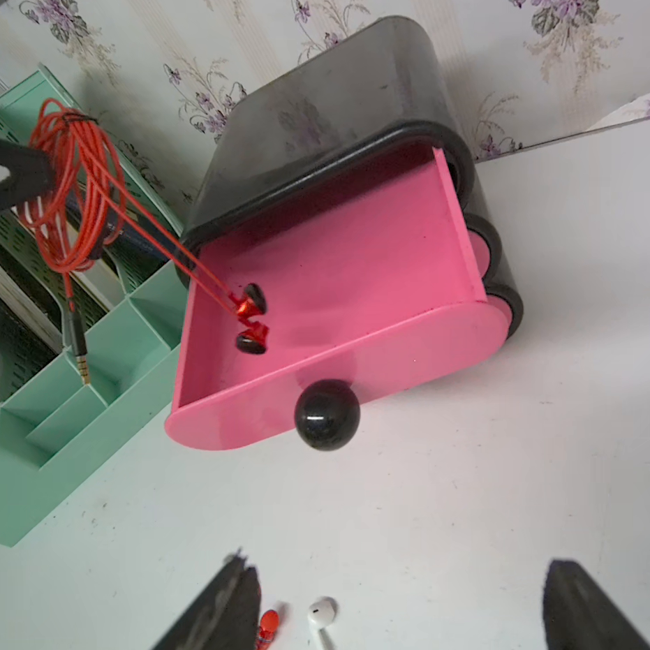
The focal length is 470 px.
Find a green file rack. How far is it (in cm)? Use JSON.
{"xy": [8, 454], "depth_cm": 44.0}
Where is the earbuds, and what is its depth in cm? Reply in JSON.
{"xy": [253, 299], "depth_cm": 28.1}
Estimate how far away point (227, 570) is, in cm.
8.9
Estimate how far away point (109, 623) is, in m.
0.369
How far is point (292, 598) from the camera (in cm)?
31.6
